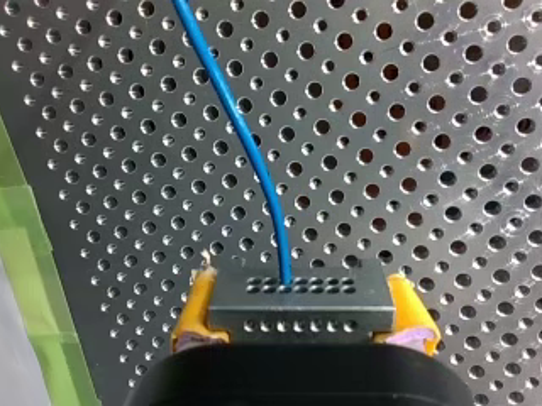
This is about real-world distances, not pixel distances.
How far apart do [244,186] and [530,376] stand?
20.1 centimetres

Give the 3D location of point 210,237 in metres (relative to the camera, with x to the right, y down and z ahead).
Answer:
(-0.037, 0.021, 0.314)

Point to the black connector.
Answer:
(300, 298)

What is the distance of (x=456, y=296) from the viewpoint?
287mm

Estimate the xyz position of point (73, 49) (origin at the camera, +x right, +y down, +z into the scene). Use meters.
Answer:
(-0.112, -0.087, 0.301)

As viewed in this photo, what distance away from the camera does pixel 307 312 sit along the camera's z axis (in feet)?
0.339

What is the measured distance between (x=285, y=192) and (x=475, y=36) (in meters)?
0.127

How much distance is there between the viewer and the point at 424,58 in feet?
0.834

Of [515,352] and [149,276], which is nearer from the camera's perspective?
[515,352]

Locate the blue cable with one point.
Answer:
(243,132)

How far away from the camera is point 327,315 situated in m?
0.103

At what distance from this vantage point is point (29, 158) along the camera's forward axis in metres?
0.328

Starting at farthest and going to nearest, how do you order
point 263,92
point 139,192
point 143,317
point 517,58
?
1. point 143,317
2. point 139,192
3. point 263,92
4. point 517,58

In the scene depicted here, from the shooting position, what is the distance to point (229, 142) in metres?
0.293

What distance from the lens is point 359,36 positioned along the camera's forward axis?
0.259 meters

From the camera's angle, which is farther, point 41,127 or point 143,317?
point 143,317

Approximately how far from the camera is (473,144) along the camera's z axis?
26.1 cm

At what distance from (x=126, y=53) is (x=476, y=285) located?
23.8 cm

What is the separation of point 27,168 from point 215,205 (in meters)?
0.125
